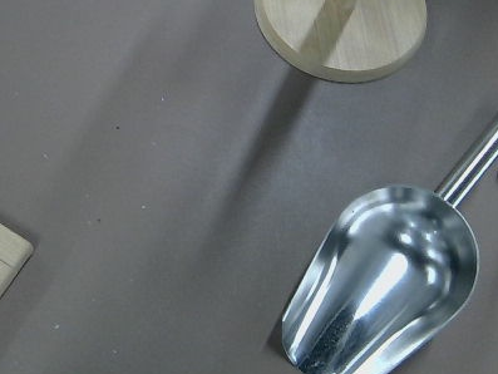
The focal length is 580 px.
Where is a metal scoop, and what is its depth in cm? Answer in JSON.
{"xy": [390, 274], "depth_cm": 39.2}
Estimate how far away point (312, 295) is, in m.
0.396
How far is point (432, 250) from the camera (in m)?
0.389
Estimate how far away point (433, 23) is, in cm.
51.2
